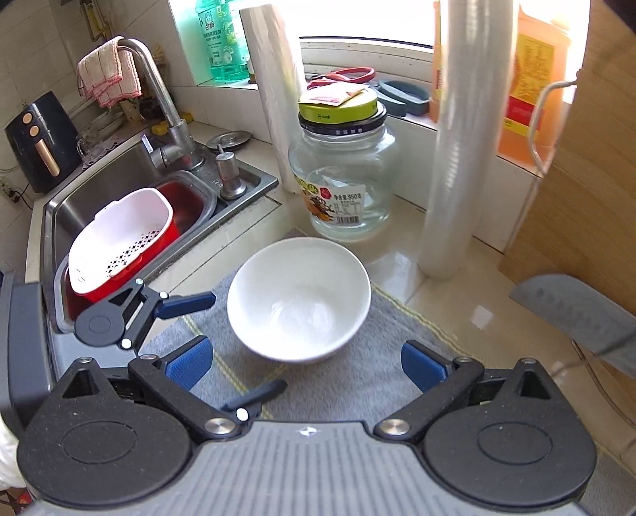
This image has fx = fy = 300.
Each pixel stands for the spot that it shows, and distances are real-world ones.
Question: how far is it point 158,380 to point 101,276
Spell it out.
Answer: Forty-six centimetres.

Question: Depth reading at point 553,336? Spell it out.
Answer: Twenty-one centimetres.

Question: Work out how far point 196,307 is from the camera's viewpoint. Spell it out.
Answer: Twenty-four centimetres.

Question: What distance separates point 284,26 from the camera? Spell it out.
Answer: Twenty-two centimetres.

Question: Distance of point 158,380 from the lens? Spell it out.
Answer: Seven centimetres.

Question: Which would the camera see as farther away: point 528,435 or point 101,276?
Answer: Point 101,276.

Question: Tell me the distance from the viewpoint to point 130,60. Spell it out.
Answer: Thirty-three centimetres.

